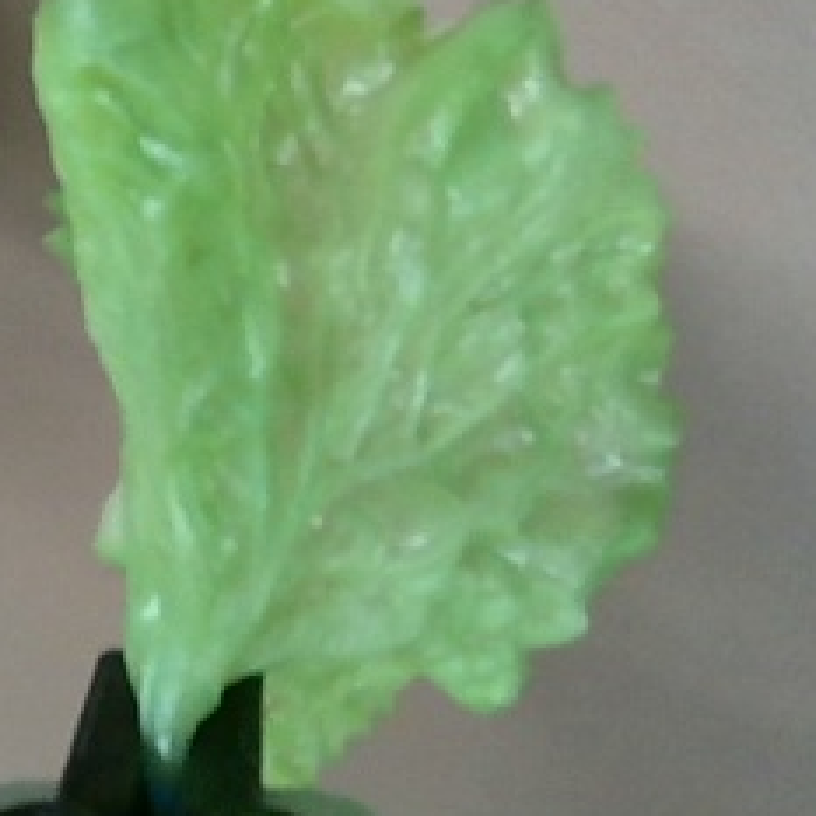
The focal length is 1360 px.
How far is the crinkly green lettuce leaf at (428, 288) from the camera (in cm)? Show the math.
Real span ≈ 6.0 cm
Opposite edges: (91, 335), (657, 257)
Span in the image = √((657 − 91)² + (335 − 257)²) = 571 px
Distance = focal length × real span / span in the image = 1360 × 6.0 / 571 = 14.3 cm
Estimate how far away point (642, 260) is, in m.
0.143
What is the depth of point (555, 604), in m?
0.145
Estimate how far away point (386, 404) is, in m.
0.141
